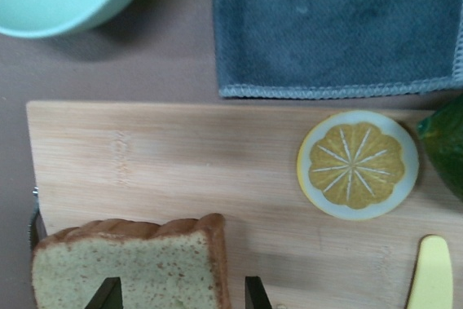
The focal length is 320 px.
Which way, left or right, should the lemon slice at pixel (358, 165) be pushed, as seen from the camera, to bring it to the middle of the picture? left
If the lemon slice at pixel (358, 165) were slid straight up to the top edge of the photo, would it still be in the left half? no
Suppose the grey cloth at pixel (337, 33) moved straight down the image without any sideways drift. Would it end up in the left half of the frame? no
